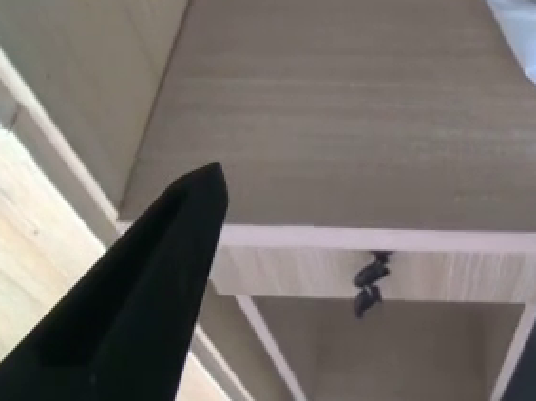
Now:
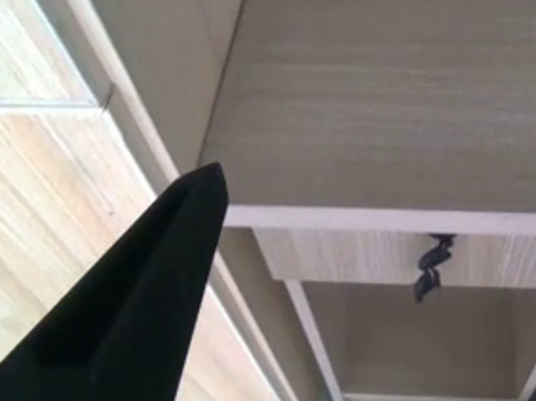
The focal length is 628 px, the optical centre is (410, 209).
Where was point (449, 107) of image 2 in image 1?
[388, 120]
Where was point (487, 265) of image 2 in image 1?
[432, 280]
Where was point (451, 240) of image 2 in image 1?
[387, 257]
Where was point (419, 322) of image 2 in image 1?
[389, 330]
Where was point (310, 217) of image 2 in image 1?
[241, 235]
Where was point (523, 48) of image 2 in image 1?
[467, 59]
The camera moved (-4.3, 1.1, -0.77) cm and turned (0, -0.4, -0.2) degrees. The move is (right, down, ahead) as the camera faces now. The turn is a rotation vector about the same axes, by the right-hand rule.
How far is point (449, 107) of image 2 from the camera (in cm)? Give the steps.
In image 1: (388, 120)
Lens distortion: small
With the camera's turn undone = (388, 120) rotated by (0, 0.4, 0.2) degrees = (393, 120)
Disparity in x = 393 - 449 = -56 px
Pixels from centre = 393 - 410 = -17 px
Depth = (focal length * move right - pixels from centre * move ahead) / disparity = (628 * (-4.3) - (-17) * (-0.77)) / (-56) = (-2700.4 - 13.09) / (-56) = -2713.49 / (-56) = 48.5 cm
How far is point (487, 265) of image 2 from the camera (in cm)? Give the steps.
In image 1: (432, 280)
Lens distortion: small
With the camera's turn undone = (432, 280) rotated by (0, 0.4, 0.2) degrees = (436, 280)
Disparity in x = 436 - 487 = -51 px
Pixels from centre = 436 - 410 = 26 px
Depth = (focal length * move right - pixels from centre * move ahead) / disparity = (628 * (-4.3) - 26 * (-0.77)) / (-51) = (-2700.4 - (-20.02)) / (-51) = -2680.38 / (-51) = 52.6 cm
